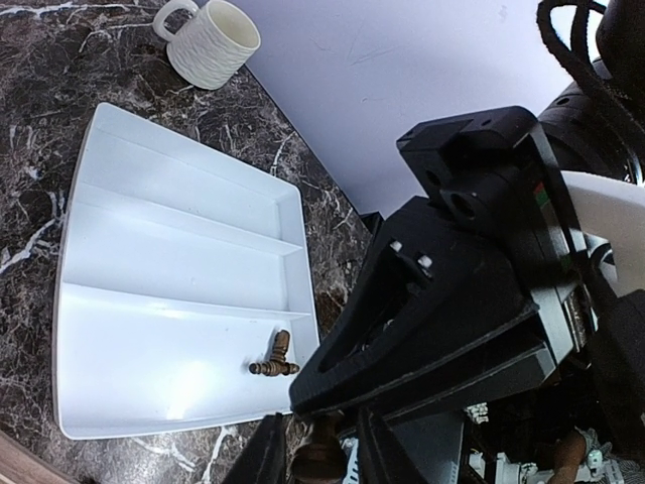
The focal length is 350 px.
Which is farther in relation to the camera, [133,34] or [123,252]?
[133,34]

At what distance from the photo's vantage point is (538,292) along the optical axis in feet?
0.257

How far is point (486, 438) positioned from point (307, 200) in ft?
2.669

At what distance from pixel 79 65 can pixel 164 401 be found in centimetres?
34.0

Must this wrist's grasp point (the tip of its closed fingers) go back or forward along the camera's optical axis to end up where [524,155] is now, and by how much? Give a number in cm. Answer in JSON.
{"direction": "back", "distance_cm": 2.0}

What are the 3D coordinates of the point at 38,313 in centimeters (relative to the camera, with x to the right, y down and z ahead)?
(-20.1, 5.1, 19.4)

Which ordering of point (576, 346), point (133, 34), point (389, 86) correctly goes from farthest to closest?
point (389, 86) → point (133, 34) → point (576, 346)

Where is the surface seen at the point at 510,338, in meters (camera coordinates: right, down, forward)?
(0.057, 0.028, 0.087)

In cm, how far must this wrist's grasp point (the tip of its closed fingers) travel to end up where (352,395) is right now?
1.3

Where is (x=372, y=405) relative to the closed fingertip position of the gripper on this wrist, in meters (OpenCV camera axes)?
(0.016, -0.003, 0.007)

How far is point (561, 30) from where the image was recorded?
371 millimetres

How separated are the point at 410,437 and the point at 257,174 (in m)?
0.477

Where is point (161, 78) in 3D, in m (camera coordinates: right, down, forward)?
(-0.185, -0.200, 0.360)

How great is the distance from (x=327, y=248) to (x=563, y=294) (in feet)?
1.417

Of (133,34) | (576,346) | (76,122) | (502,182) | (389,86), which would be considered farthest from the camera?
(389,86)

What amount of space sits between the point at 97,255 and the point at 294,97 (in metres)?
0.469

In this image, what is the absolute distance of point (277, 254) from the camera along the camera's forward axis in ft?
1.354

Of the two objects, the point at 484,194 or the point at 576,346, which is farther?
the point at 576,346

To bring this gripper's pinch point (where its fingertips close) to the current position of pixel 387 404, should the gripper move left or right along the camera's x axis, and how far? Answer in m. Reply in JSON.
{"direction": "right", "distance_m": 0.021}

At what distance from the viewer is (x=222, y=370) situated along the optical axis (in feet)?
0.988

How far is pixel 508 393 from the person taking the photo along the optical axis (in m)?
0.094

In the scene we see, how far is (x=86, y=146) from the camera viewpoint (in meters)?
0.224

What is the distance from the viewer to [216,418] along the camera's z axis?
275 mm

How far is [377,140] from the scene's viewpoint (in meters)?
0.604

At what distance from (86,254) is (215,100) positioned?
0.279m

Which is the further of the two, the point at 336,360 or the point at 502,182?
the point at 336,360

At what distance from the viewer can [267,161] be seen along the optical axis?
1.535 ft
